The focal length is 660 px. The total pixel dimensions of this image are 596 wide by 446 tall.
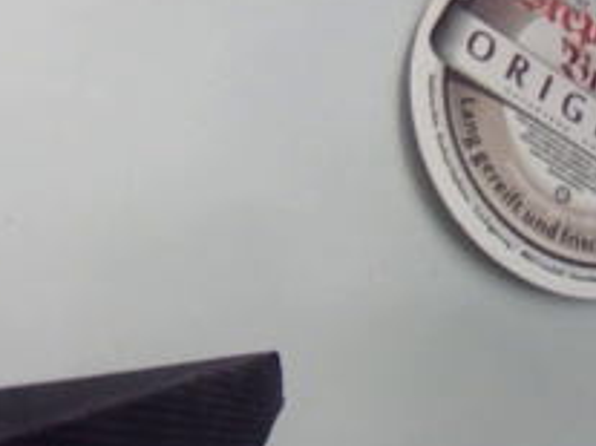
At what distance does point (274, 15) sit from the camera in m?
0.154

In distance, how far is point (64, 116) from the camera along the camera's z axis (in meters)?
0.149

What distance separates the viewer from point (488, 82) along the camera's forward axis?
0.158m

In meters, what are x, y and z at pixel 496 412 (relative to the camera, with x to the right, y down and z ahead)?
(0.048, 0.049, 0.155)

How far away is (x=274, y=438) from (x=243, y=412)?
0.052m

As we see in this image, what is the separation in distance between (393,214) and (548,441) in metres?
0.073

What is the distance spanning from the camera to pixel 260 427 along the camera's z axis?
4.31 inches

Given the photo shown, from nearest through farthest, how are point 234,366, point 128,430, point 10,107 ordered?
point 128,430
point 234,366
point 10,107

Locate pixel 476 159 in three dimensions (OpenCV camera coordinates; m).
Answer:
(0.044, -0.016, 0.157)

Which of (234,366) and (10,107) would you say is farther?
(10,107)

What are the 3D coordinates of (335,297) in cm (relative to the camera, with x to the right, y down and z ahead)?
(0.9, 1.7, 15.3)

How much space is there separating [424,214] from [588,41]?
2.65 inches

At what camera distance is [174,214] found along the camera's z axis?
151mm

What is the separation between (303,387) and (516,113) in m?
0.086

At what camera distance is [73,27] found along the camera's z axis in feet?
0.492

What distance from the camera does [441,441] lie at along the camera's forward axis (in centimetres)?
15.4

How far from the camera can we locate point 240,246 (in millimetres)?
152

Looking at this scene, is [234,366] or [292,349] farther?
[292,349]

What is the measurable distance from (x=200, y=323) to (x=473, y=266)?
2.66 inches

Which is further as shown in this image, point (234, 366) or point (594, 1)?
point (594, 1)

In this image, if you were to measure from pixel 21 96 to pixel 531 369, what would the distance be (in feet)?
0.473

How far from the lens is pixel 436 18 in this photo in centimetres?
15.7

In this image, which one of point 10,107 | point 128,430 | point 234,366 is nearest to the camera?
point 128,430
